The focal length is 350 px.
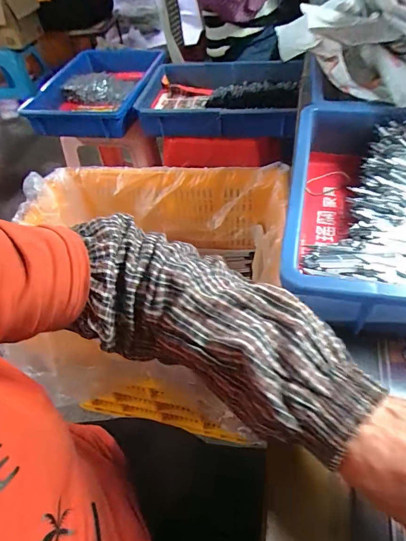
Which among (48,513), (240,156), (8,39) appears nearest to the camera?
(48,513)

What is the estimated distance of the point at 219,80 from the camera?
1013 mm

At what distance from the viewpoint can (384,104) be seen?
1.411 feet

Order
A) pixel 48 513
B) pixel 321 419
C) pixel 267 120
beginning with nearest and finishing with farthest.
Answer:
1. pixel 321 419
2. pixel 48 513
3. pixel 267 120

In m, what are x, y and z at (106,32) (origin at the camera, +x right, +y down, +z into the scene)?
(-0.629, -1.543, 2.312)

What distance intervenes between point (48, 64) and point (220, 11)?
1804mm

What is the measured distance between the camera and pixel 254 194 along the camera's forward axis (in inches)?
28.86

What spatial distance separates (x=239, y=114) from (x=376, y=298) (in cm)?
67.1

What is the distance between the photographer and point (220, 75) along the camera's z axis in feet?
3.281

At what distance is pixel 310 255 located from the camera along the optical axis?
0.374m

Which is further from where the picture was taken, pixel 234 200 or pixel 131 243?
pixel 234 200

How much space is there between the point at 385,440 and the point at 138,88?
111.1 cm

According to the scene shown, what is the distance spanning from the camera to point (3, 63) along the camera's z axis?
217.9cm

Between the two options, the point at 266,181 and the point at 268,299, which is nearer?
the point at 268,299

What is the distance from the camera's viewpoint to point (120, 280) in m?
0.290

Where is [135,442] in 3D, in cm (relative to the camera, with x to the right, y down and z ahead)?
(-8.2, 20.9, 43.1)

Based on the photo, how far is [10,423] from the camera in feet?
0.759

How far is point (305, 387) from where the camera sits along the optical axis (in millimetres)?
208

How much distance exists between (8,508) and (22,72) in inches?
103.39

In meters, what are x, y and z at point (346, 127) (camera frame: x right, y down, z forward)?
(0.178, -0.178, 0.443)

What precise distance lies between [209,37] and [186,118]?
1.642ft

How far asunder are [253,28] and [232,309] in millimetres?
1153

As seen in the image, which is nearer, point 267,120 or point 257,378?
point 257,378
